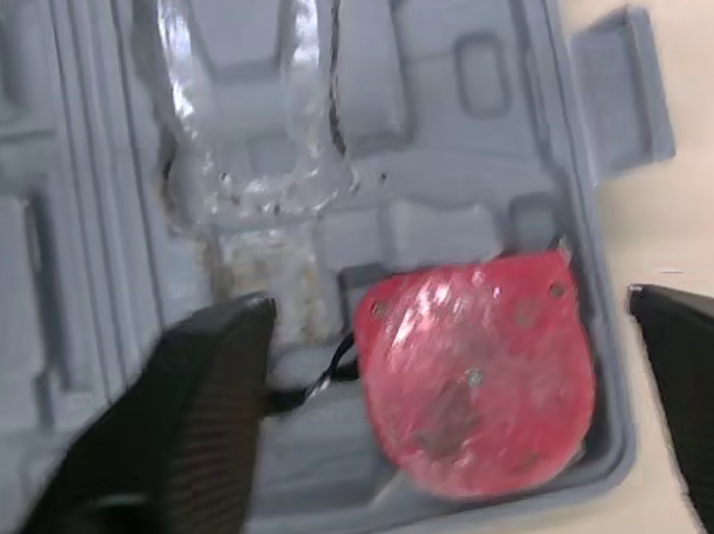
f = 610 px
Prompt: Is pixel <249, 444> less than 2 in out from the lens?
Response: No

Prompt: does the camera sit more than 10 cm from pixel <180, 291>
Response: Yes

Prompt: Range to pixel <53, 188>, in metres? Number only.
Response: 0.170

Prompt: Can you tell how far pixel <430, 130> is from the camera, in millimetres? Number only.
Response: 170

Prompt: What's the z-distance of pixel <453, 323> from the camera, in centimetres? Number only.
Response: 16.0

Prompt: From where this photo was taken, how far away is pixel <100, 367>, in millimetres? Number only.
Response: 167

